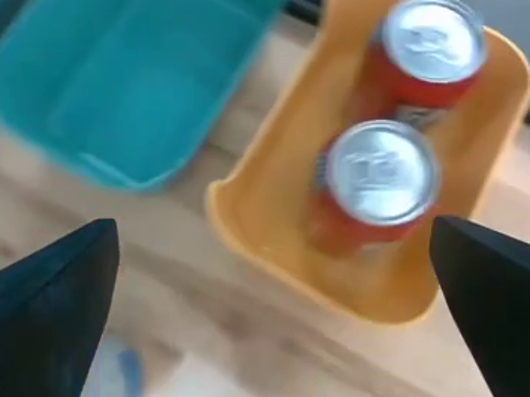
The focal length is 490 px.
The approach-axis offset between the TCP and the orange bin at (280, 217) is 9.0 inches.
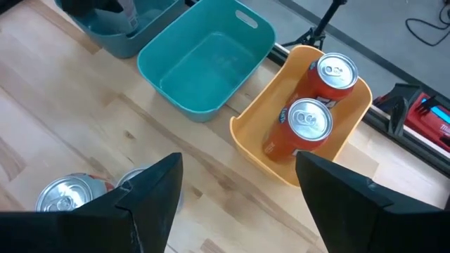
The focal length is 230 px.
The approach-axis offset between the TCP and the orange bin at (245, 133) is 10.4 inches.
